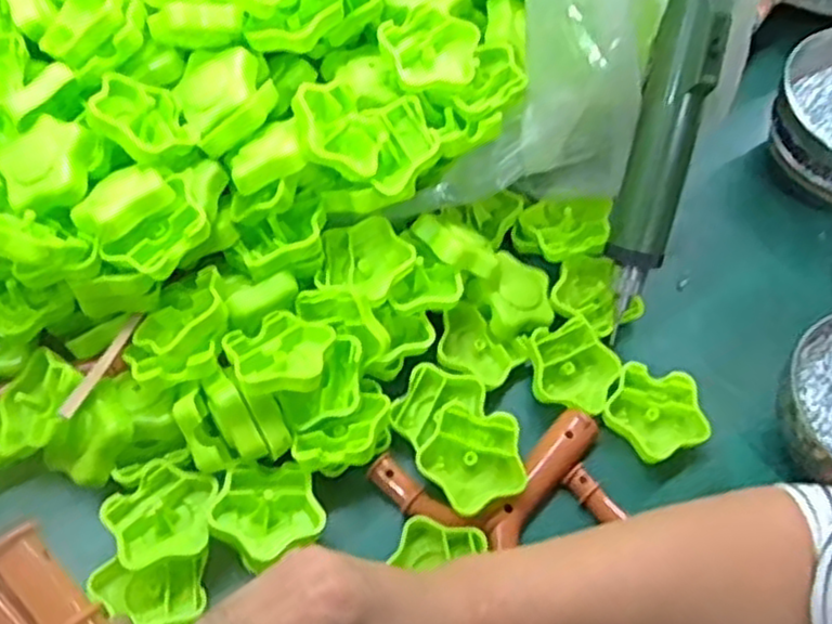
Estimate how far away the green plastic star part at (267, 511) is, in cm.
48.0
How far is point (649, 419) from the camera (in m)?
0.539
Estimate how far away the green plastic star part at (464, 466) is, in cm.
50.9
